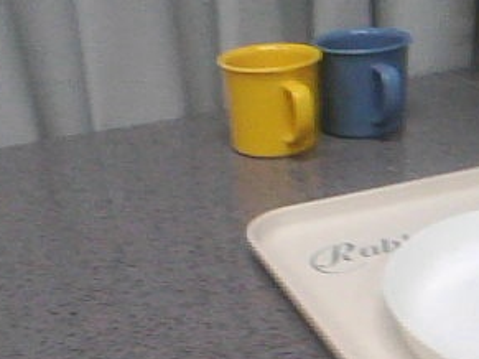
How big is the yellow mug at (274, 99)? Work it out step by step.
True span ≈ 7.0 cm
Opposite edges: (227, 99), (318, 99)
Span in pixels = 318 − 227 = 91 px
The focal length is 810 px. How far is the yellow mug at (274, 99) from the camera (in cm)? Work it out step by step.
Depth = focal length × true span ÷ span in pixels = 810 × 7.0 ÷ 91 = 62.3 cm
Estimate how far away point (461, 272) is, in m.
0.413
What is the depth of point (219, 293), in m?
0.431
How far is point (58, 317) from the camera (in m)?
0.426
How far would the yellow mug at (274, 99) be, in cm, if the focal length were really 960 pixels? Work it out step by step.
Depth = focal length × true span ÷ span in pixels = 960 × 7.0 ÷ 91 = 73.8 cm
